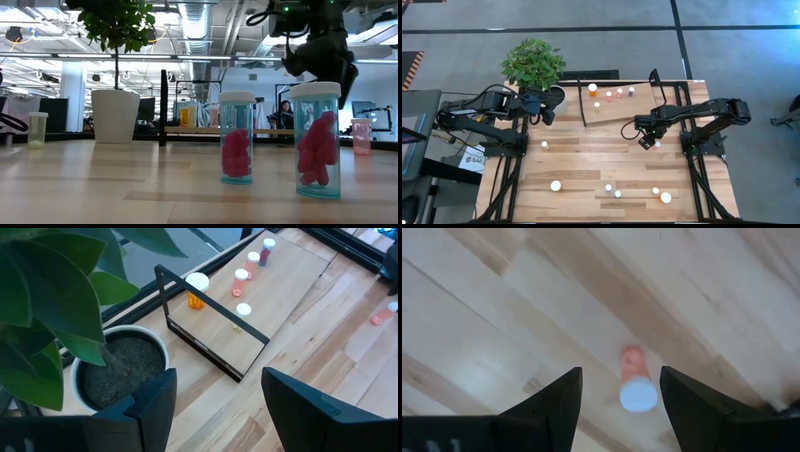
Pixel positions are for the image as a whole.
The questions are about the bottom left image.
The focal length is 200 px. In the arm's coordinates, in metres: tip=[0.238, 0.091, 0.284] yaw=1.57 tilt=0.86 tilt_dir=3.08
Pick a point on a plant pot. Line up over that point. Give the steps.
Plant pot: at (118, 362)
Where the gripper would land: (195, 430)
Offset right in the picture ≈ -0.107 m
Offset up in the picture ≈ 0.066 m
Picture right, in the arm's axes = (cos(yaw), sin(yaw)) = (cos(1.57), sin(1.57)) = (0.001, 1.000)
Picture up, in the arm's axes = (-sin(yaw), cos(yaw)) = (-1.000, 0.001)
Move = offset right × picture right + offset up × picture up = -0.107 × (0.001, 1.000) + 0.066 × (-1.000, 0.001) = (-0.066, -0.107) m
New position = tip + move = (0.238, 0.091) + (-0.066, -0.107) = (0.172, -0.016) m
Distance to move = √((-0.066)² + (-0.107)²) = 0.126 m
Lined up already (within 0.02 m)? 0.126 ≥ 0.02, so no
